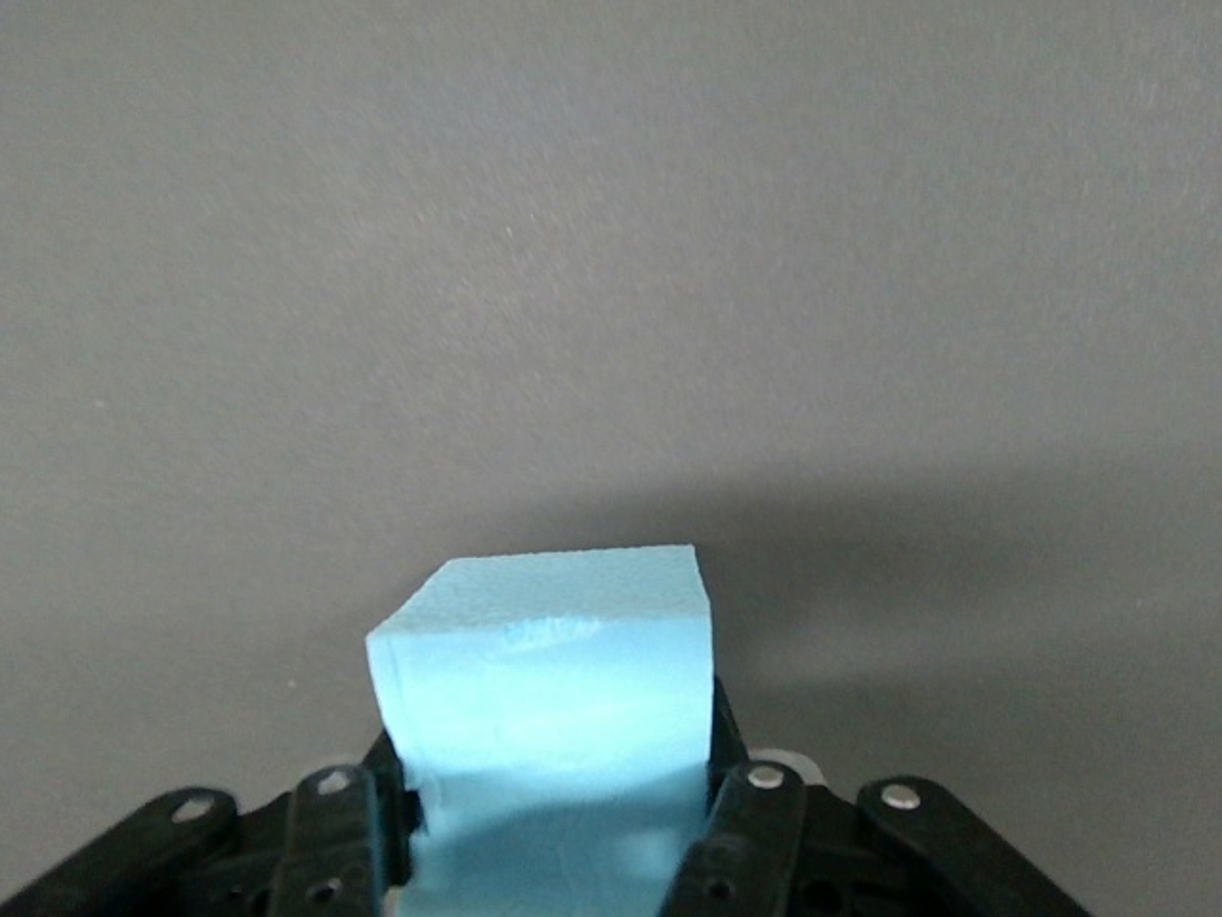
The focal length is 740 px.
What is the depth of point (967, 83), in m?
0.17
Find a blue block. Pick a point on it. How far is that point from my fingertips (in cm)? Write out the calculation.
Where the fingertips would meet: pixel (570, 746), depth ≈ 16.4 cm
Blue block: pixel (545, 679), depth ≈ 12.1 cm
Forward = object depth - fingertip depth = 12.1 - 16.4 = -4.3 cm
Right of the fingertips ≈ -0.1 cm
Down from the fingertips ≈ -2.7 cm
Straight-line distance = √(forward² + right² + down²) = √((-4.3)² + (-0.1)² + (-2.7)²) = 5.1 cm
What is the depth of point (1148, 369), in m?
0.17
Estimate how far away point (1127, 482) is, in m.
0.17
